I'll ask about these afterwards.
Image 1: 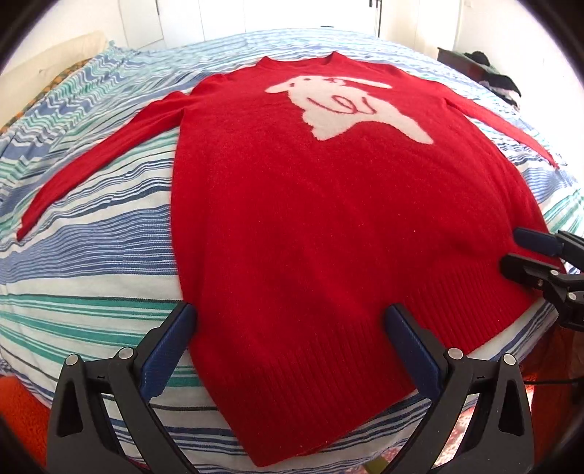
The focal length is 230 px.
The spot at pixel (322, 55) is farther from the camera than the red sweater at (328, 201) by 25 cm.
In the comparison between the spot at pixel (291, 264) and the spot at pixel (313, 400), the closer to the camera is the spot at pixel (313, 400).
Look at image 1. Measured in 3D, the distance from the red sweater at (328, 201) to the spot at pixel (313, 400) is 10 cm.
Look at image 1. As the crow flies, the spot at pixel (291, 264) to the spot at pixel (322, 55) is 50 cm.
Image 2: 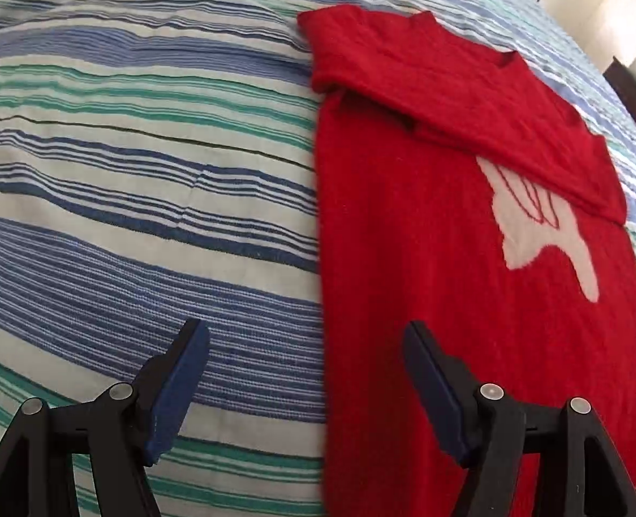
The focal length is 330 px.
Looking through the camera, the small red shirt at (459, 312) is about 15 cm away.
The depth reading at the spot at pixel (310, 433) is 12 cm.
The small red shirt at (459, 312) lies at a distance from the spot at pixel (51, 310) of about 19 cm.
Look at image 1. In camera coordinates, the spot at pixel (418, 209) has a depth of 11 cm.
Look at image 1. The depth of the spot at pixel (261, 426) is 7 cm.
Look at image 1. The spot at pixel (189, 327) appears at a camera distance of 9 cm.
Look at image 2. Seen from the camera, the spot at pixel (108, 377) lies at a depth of 10 cm.
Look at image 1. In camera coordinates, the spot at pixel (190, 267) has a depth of 11 cm.
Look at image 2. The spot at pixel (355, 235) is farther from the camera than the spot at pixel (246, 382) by 4 cm.
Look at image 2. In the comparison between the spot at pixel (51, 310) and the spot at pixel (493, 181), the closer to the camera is the spot at pixel (51, 310).
